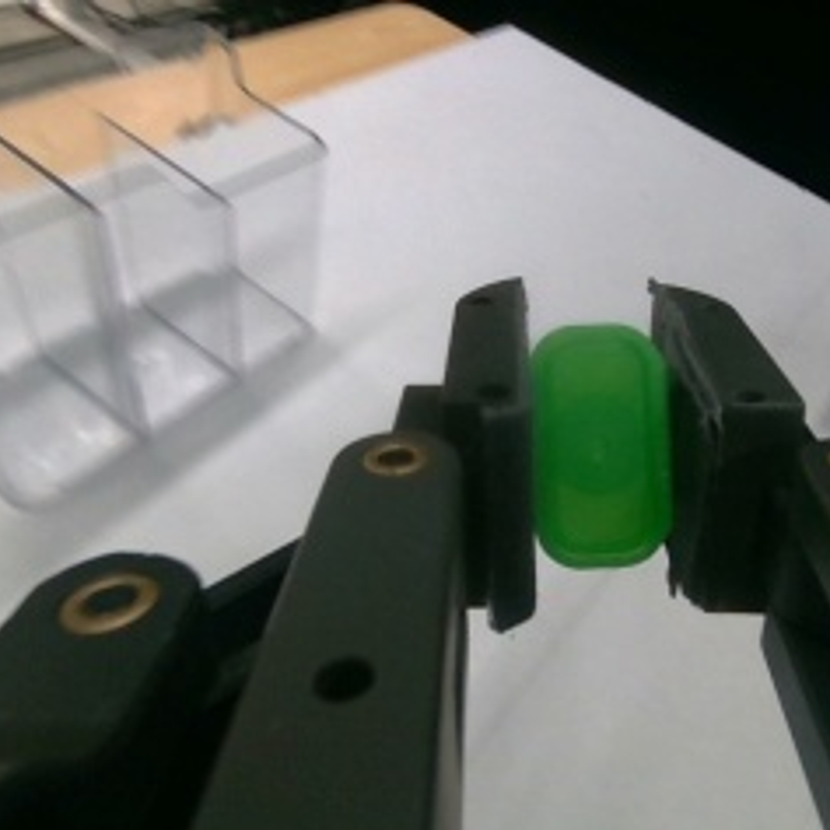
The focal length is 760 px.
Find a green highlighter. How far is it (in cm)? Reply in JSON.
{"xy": [600, 376], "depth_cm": 9.5}
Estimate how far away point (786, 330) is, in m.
0.401
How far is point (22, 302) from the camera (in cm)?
19.0
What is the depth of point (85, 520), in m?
0.238
